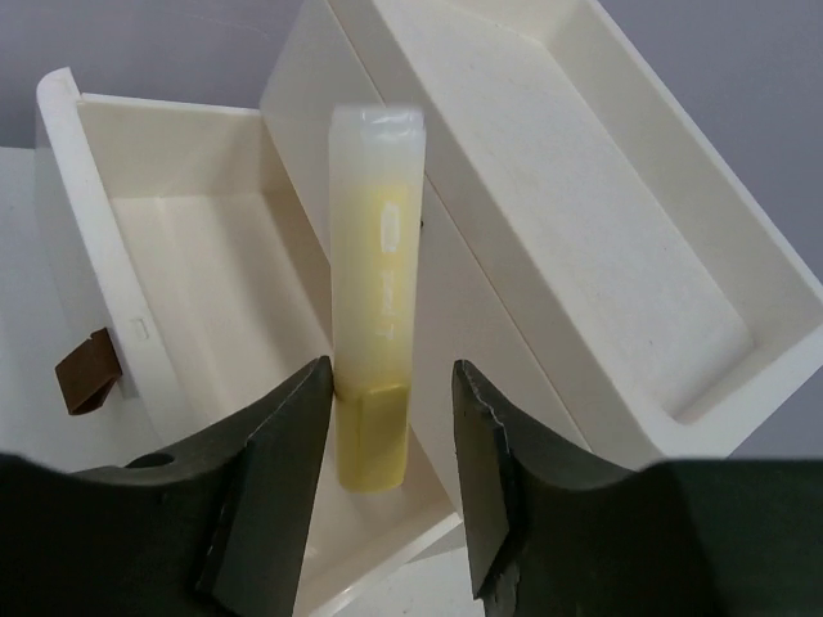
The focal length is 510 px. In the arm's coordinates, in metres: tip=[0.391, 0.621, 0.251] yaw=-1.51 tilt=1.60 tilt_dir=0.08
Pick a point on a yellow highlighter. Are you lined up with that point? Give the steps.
Yellow highlighter: pixel (377, 296)
Spot straight below the gripper: (390, 371)
Error right in the image ≈ -0.017 m
Error up in the image ≈ 0.006 m
Image right, in the arm's axes = (cos(yaw), sin(yaw)) = (cos(-1.51), sin(-1.51)) = (0.061, -0.998)
Image up, in the arm's axes = (-sin(yaw), cos(yaw)) = (0.998, 0.061)
Move = error right × image right + error up × image up = -0.017 × (0.061, -0.998) + 0.006 × (0.998, 0.061) = (0.005, 0.017) m
New position = tip + move = (0.391, 0.621) + (0.005, 0.017) = (0.396, 0.638) m
Length of the move = √(0.005² + 0.017²) = 0.018 m
Lined up (within 0.02 m)? 0.018 < 0.02, so yes
